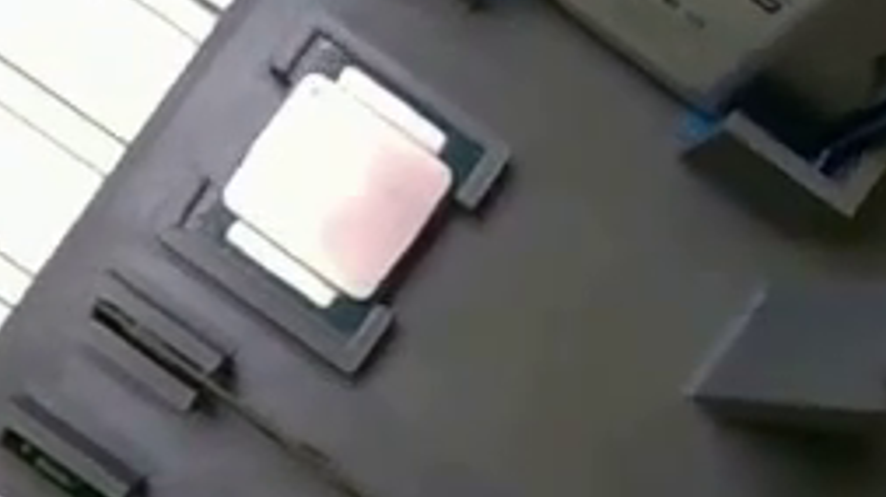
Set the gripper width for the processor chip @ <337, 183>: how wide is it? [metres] 0.042
